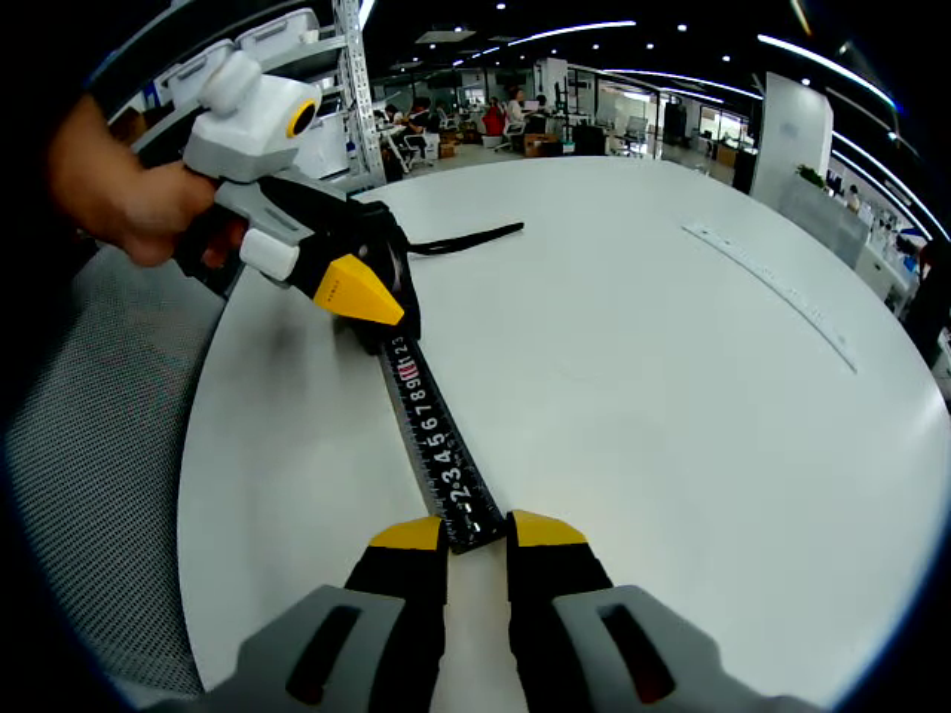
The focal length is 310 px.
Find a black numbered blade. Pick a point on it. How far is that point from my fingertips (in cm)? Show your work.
Where the fingertips would meet: at (490, 510), depth ≈ 12.5 cm
Black numbered blade: at (456, 496), depth ≈ 11.8 cm
Forward = object depth - fingertip depth = 11.8 - 12.5 = -0.7 cm
Right of the fingertips ≈ -1.4 cm
Down from the fingertips ≈ -1.0 cm
Distance = √(forward² + right² + down²) = √((-0.7)² + (-1.4)² + (-1.0)²) = 1.9 cm
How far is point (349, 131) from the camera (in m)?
0.880
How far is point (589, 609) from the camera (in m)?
0.049
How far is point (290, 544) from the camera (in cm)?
11.5
